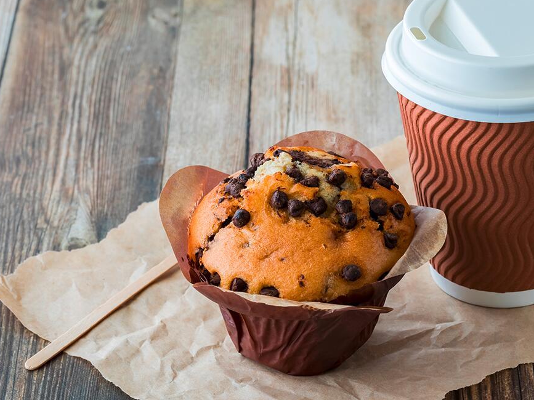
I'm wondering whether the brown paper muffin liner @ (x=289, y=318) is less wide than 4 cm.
No
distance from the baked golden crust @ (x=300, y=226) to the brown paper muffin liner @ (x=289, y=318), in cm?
approx 3.5 cm
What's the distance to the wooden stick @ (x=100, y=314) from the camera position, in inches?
That's 21.6 in.
